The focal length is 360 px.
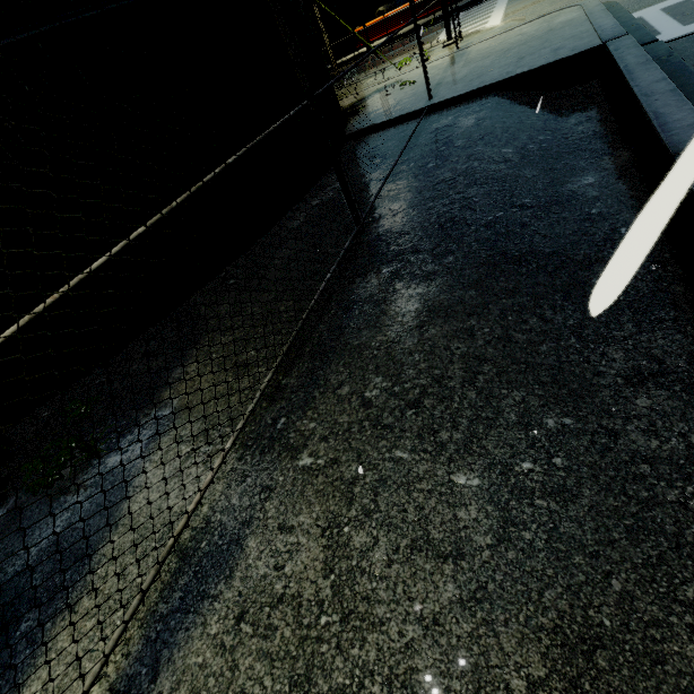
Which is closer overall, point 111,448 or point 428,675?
point 428,675

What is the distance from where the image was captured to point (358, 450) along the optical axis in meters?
2.26

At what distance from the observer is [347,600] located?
5.58 ft

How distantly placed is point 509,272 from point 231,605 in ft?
9.98

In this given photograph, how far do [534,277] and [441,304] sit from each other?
802 millimetres

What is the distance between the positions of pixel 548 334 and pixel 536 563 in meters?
1.55

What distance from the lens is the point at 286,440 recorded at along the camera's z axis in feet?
8.34

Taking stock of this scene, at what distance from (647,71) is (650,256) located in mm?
3180

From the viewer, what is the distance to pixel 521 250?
10.7 ft

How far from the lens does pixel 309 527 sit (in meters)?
2.03

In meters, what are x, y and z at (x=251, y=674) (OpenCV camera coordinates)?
(-0.43, 1.48, 1.64)

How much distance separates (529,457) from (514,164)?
13.2 ft

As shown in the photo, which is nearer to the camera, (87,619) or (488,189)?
(87,619)

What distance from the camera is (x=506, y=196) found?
13.3 feet

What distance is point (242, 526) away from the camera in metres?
2.19

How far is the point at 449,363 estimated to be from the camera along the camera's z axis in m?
2.54

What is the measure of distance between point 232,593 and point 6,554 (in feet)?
7.24

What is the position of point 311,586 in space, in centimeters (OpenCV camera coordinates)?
(-18, 119, 181)

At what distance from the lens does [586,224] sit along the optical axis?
3.36 m

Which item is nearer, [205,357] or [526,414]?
[526,414]

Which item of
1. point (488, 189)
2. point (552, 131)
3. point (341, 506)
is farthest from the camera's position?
point (552, 131)

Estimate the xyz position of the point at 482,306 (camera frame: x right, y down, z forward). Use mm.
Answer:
(1063, -318, 2856)

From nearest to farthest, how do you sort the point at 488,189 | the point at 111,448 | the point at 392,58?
the point at 111,448, the point at 488,189, the point at 392,58
